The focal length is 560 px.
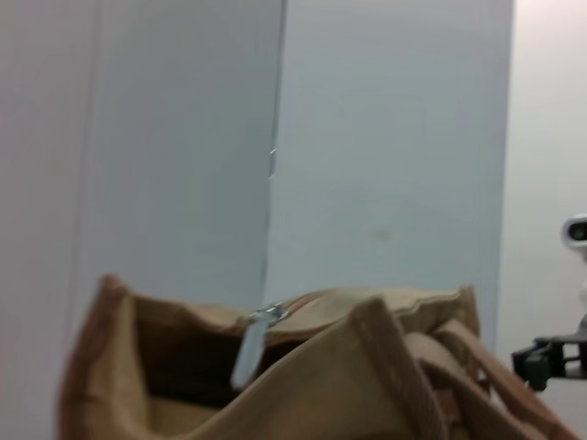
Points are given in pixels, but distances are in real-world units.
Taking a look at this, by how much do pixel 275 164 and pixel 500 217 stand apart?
40.9 cm

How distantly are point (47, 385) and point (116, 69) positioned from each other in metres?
0.404

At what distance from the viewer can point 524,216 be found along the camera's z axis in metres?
1.374

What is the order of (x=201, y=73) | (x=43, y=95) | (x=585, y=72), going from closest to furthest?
1. (x=43, y=95)
2. (x=201, y=73)
3. (x=585, y=72)

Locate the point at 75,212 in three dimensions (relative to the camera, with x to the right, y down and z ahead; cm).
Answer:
(-26.1, -1.3, 69.2)

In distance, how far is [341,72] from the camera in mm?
1030

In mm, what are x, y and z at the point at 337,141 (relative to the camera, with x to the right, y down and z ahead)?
(91, -149, 1026)

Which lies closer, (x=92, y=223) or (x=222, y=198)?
(x=92, y=223)

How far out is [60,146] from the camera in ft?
2.202

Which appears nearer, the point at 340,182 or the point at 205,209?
the point at 205,209

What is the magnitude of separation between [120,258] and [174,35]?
33.2 cm

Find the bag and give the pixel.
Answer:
(366,368)

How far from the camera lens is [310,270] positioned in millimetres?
1014

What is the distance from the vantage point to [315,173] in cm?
102.6

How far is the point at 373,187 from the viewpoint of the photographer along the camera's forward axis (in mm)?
1015

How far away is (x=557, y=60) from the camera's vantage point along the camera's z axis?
1.333m

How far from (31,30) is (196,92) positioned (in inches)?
10.52

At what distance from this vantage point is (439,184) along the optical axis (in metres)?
1.000
